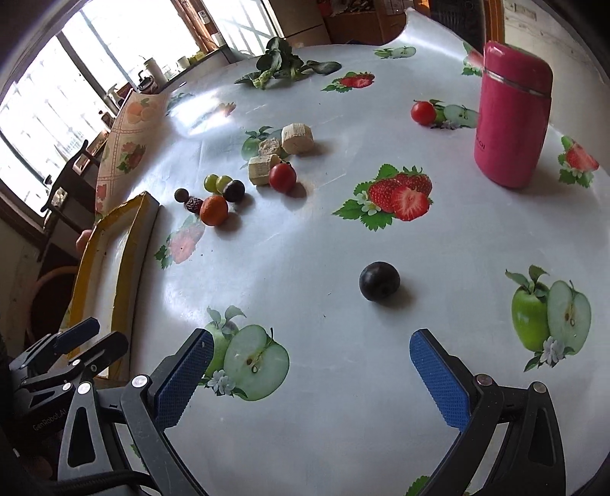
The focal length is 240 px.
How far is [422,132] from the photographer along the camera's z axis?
0.222 meters

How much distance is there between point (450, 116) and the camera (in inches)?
8.76

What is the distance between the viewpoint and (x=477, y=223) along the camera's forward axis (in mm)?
156

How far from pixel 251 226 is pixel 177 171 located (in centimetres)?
23.1

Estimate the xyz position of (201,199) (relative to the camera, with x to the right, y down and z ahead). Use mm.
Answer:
(-143, -82, 276)

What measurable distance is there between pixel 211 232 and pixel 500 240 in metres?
0.293

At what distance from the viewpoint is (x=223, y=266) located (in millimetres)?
226

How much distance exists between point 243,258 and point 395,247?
0.458 feet

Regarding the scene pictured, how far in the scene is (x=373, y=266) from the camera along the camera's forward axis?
152 millimetres

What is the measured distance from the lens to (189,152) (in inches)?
13.42

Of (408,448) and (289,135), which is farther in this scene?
(289,135)

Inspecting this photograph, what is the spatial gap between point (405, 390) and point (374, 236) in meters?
0.118

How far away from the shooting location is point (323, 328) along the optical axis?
16.3 centimetres

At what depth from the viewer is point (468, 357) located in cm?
11.9

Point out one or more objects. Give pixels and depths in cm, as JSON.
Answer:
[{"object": "bench", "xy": [305, 244], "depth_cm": 20.3}]

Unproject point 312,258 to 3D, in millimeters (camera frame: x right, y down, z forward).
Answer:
(1, -3, 194)

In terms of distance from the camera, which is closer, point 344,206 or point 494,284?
point 494,284

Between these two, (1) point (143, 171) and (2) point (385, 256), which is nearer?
(2) point (385, 256)
